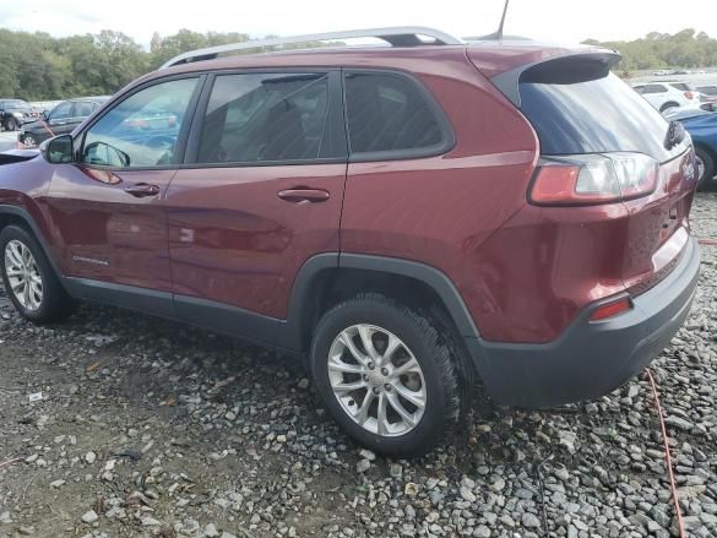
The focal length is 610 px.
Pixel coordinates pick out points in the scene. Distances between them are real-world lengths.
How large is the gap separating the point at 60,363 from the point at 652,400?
3332 mm

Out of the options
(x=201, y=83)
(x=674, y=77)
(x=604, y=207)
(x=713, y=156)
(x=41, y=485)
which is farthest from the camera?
(x=674, y=77)

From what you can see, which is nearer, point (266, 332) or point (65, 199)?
point (266, 332)

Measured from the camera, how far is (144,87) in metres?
3.44

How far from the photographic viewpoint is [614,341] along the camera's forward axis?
84.4 inches

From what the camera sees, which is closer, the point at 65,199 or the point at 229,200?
the point at 229,200

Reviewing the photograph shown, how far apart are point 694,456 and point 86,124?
3.66 m

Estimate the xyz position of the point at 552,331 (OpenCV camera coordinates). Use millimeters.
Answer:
(679, 219, 2165)

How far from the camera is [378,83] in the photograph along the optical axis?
255 centimetres

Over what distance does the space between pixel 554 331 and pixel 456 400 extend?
20.6 inches

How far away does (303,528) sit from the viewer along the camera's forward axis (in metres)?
2.33

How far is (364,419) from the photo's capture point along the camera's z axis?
271cm

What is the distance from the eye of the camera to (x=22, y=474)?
264cm

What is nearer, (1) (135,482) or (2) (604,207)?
(2) (604,207)

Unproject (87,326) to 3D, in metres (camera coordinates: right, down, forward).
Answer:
(-1.89, 0.40, 4.23)

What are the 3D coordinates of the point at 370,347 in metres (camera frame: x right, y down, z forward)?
(0.05, 0.33, 2.62)

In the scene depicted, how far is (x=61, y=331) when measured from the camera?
4162mm

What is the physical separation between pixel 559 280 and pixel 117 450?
82.2 inches

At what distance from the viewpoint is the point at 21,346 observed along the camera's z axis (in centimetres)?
396

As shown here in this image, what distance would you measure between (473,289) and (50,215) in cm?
286

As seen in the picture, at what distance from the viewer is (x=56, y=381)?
3457 mm

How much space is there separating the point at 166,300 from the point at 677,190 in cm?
254

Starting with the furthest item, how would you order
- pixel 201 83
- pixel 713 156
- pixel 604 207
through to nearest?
pixel 713 156 > pixel 201 83 > pixel 604 207
